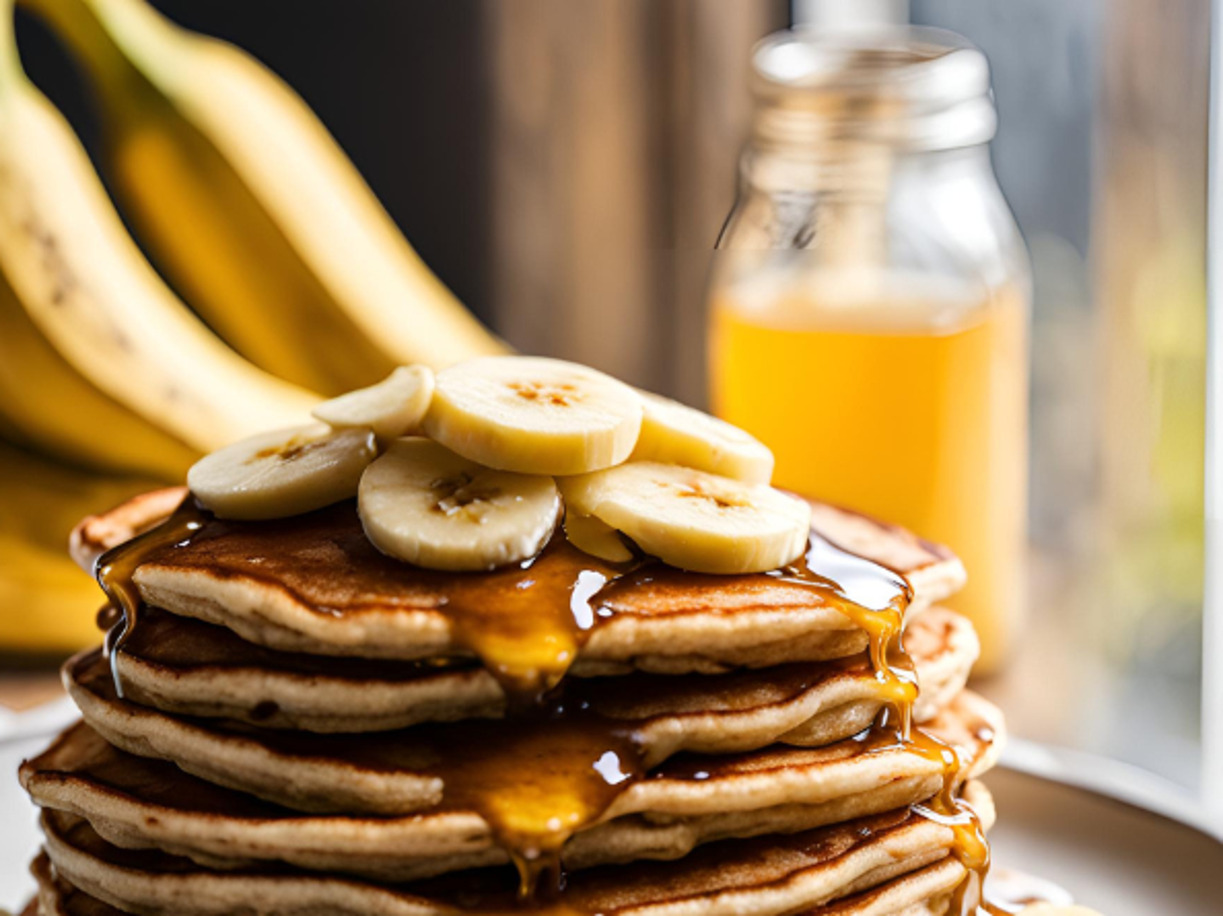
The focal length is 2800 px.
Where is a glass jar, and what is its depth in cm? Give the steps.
Position in the image: (882, 299)
Opposite edges: (832, 33), (987, 663)
Size in pixels = √((987 - 832)² + (663 - 33)²) = 649 px
Physical size ≈ 14.4 cm
Distance from the camera = focal length · physical size / size in pixels = 2800 · 14.4 / 649 = 62.1 cm
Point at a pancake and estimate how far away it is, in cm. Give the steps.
Position in the image: (466, 840)
Opposite edges: (38, 799), (993, 758)
Size in pixels = √((993 - 38)² + (799 - 758)²) = 956 px
Physical size ≈ 13.0 cm
Distance from the camera = focal length · physical size / size in pixels = 2800 · 13.0 / 956 = 38.1 cm
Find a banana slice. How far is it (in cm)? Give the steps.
Position in the image: (694, 515)
Opposite edges: (558, 484), (806, 540)
Size in pixels = √((806 - 558)² + (540 - 484)²) = 254 px
Physical size ≈ 3.5 cm
Distance from the camera = focal length · physical size / size in pixels = 2800 · 3.5 / 254 = 38.6 cm
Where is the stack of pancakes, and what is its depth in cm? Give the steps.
Position in the image: (443, 774)
Opposite edges: (23, 783), (987, 816)
Size in pixels = √((987 - 23)² + (816 - 783)²) = 965 px
Physical size ≈ 13.1 cm
Distance from the camera = focal length · physical size / size in pixels = 2800 · 13.1 / 965 = 38.0 cm
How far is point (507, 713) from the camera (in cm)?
37.8
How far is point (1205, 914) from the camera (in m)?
0.437
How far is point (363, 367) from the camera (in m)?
0.730
